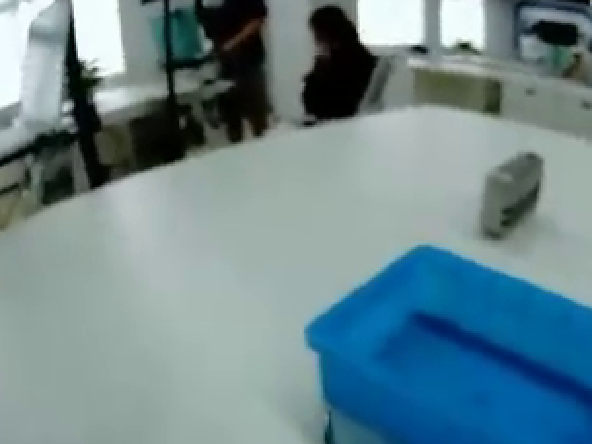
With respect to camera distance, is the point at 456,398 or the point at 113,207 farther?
the point at 113,207

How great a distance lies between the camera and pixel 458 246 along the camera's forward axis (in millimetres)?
385

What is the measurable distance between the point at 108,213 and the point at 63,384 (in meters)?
0.33

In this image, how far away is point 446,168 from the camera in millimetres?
603

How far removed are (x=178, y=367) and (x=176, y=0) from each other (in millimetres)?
3812

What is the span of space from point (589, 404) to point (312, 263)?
257 millimetres

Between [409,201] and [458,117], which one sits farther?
[458,117]

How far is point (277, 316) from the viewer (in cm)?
30.8

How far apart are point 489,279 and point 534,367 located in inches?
2.63

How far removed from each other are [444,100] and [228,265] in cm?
325.8

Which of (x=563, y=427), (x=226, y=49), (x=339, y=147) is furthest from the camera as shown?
(x=226, y=49)

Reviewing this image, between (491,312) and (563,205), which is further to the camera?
(563,205)

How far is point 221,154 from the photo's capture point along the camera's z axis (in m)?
0.75

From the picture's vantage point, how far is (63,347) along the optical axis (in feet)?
0.94

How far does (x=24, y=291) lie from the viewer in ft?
1.22

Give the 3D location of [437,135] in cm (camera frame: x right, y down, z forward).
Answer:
(28.5, -18.3, 80.5)

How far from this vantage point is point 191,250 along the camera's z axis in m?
0.42

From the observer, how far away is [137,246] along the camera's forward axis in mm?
436

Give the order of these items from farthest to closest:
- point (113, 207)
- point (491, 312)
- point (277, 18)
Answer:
1. point (277, 18)
2. point (113, 207)
3. point (491, 312)

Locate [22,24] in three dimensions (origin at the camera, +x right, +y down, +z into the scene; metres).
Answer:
(-2.553, -1.898, 2.902)

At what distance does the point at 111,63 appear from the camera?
363.9 cm

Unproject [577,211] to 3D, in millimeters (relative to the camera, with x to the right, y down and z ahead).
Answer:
(361, -24, 448)

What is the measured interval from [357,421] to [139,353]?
0.17 m
